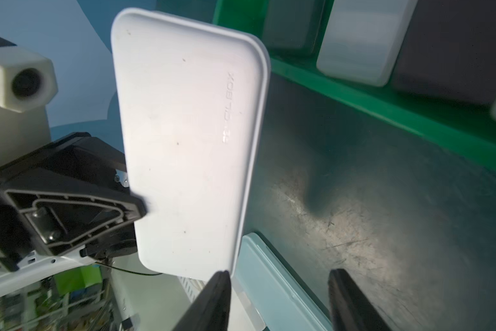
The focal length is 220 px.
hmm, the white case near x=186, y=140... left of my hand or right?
Left, I think.

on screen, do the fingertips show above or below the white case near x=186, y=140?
In the camera image, the fingertips are below the white case near x=186, y=140.

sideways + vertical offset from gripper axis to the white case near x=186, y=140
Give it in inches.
It's 2.2 in left and 1.5 in up.

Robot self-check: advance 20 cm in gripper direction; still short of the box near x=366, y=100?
no

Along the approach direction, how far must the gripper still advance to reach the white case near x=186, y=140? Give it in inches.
About 2.6 in along the axis.

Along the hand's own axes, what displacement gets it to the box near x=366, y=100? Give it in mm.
Move the gripper 66 mm right, 56 mm up and 99 mm forward.

